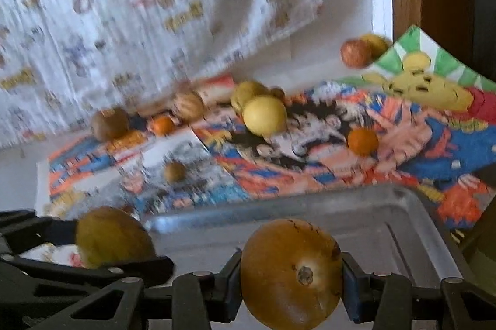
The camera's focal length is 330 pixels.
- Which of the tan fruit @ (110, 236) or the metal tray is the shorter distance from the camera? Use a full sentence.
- Between the tan fruit @ (110, 236) and the metal tray, the one closer to the camera is the tan fruit.
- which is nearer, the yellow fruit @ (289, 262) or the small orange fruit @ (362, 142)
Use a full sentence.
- From the camera's viewpoint, the closer of the yellow fruit @ (289, 262) and the small orange fruit @ (362, 142) is the yellow fruit.
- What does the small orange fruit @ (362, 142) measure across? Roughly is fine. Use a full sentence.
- The real width of the small orange fruit @ (362, 142) is roughly 4 centimeters.
